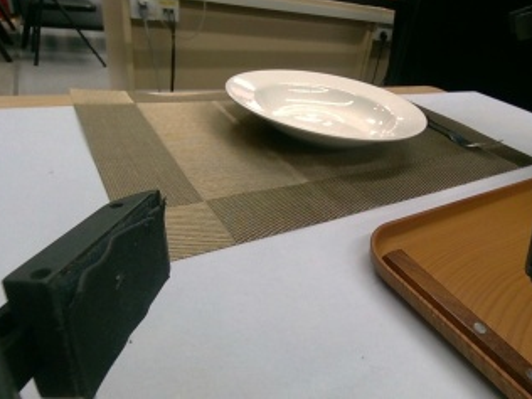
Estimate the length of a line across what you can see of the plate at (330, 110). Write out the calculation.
True span ≈ 20.1 cm
Edge pixels: (226, 84), (418, 133)
Apparent span = sqrt((418 - 226)^2 + (133 - 84)^2) = 198 px
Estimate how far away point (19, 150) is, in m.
0.269
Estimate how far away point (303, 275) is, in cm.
20.8
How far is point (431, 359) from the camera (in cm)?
17.3
